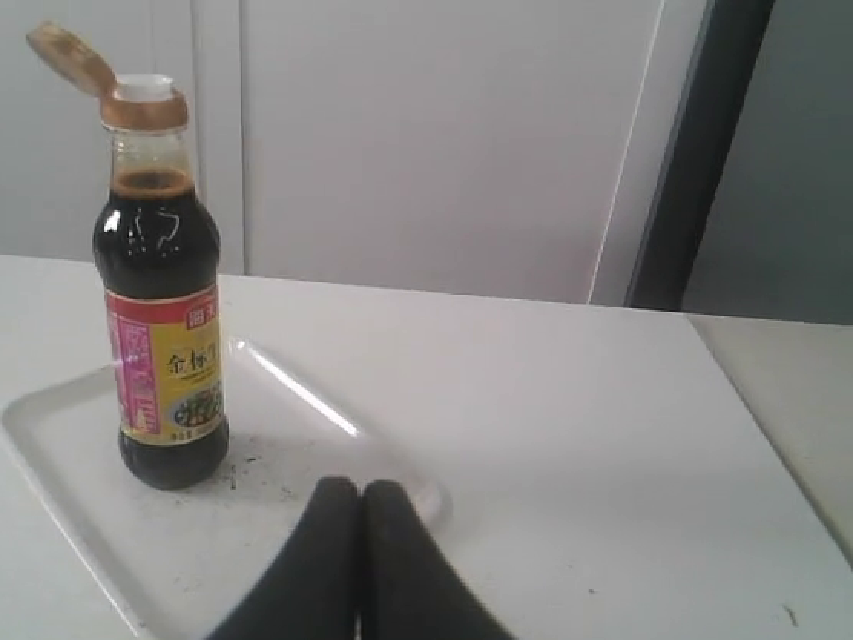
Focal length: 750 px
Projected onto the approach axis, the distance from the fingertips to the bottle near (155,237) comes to 0.27 m.
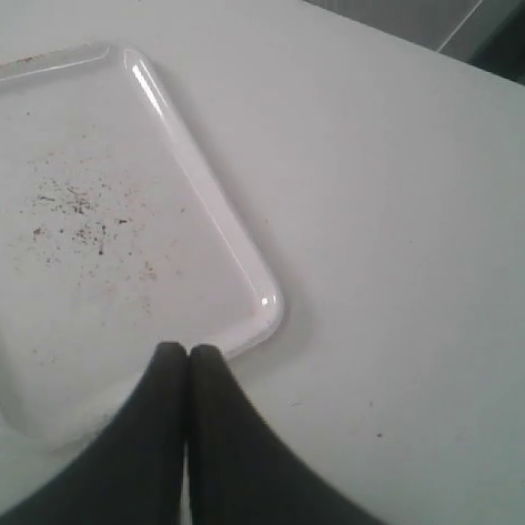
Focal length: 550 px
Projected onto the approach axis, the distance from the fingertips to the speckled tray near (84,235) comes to 0.24 m.
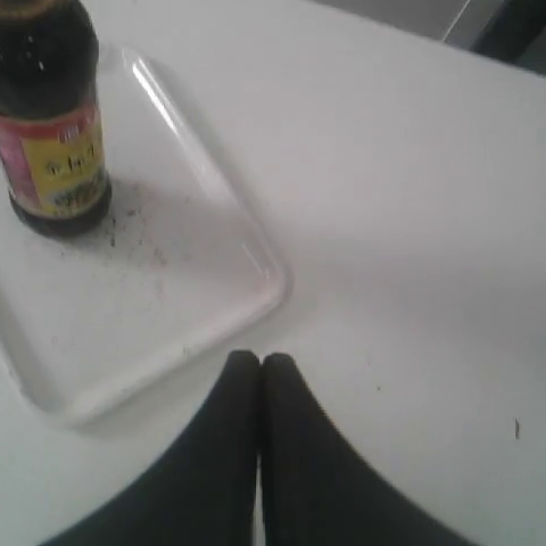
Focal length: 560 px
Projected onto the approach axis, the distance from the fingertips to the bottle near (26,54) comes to 0.16 m.
